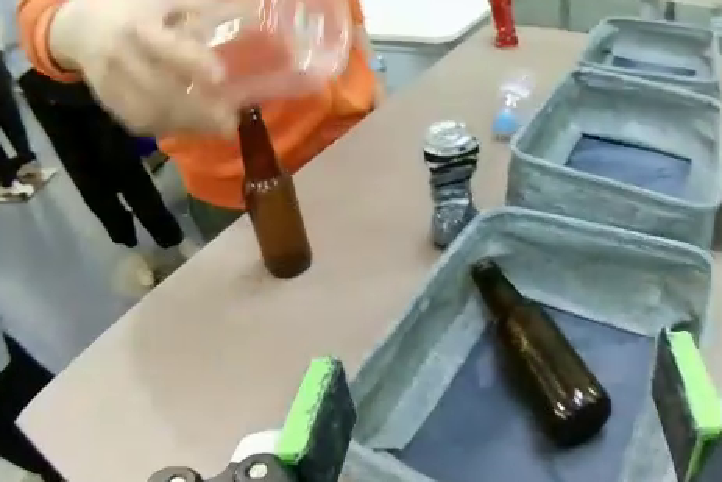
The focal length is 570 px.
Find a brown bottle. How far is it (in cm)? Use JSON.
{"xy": [566, 398], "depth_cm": 38.0}
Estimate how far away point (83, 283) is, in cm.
211.0
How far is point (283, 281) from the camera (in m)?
0.599
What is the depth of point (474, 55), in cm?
109.4
